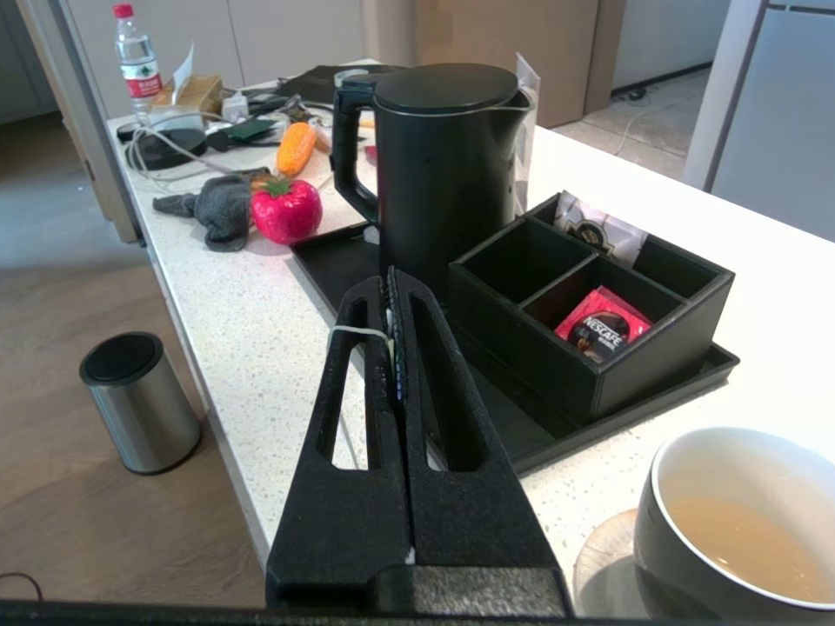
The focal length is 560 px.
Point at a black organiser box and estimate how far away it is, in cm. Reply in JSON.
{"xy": [523, 279], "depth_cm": 50.6}
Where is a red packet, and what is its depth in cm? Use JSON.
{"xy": [604, 324], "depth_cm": 41.2}
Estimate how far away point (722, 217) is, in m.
0.591
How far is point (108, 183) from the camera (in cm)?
229.3
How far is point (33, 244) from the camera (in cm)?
277.4
